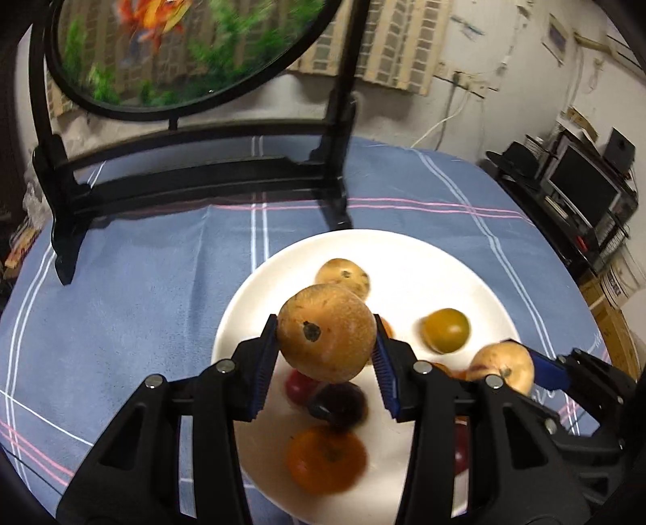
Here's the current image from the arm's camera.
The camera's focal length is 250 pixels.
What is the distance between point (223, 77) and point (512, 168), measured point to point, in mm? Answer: My estimate is 1174 mm.
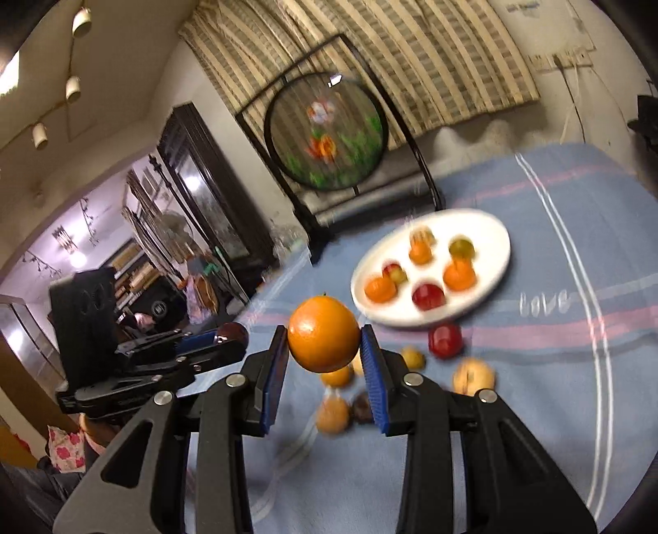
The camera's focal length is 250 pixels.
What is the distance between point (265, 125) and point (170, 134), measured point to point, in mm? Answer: My estimate is 1508 mm.
